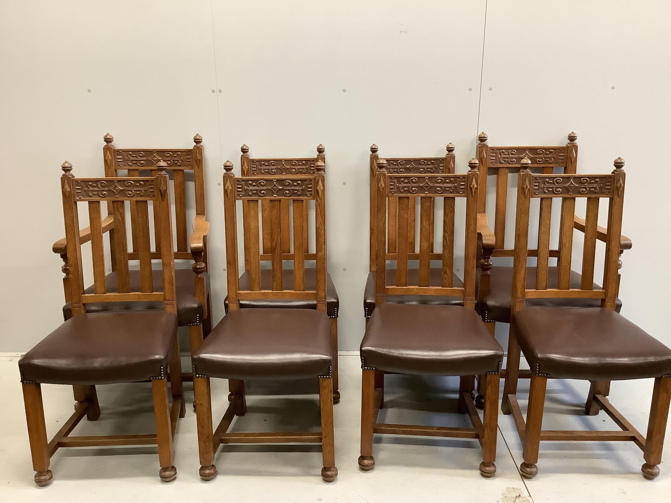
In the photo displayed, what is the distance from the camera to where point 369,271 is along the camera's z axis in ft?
9.12

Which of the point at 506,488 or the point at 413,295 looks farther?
the point at 413,295

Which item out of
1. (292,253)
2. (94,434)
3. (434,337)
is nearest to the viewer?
(434,337)

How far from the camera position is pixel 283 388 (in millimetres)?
2688

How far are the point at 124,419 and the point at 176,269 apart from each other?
770 mm

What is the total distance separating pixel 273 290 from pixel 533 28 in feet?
5.81

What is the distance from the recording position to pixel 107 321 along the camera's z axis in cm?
212

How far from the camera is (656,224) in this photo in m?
2.81

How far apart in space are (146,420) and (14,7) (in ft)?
6.82

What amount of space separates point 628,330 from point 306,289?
1.29 metres

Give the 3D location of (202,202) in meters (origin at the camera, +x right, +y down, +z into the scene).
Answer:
(-0.67, -0.24, 2.73)

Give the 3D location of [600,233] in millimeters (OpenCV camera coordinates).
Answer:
(1143, -79, 2350)

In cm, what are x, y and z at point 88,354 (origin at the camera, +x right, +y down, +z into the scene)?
(-85, 35, 187)

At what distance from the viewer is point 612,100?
2.69m

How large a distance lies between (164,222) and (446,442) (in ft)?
4.74

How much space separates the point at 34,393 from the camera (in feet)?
6.30

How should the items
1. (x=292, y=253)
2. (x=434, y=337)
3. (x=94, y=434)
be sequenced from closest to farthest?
(x=434, y=337)
(x=94, y=434)
(x=292, y=253)

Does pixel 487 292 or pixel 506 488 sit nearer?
pixel 506 488

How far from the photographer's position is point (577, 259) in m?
2.89

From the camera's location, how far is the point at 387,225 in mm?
2816

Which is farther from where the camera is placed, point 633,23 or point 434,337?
point 633,23

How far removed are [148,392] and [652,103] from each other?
286 centimetres

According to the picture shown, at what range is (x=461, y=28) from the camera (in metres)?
2.64
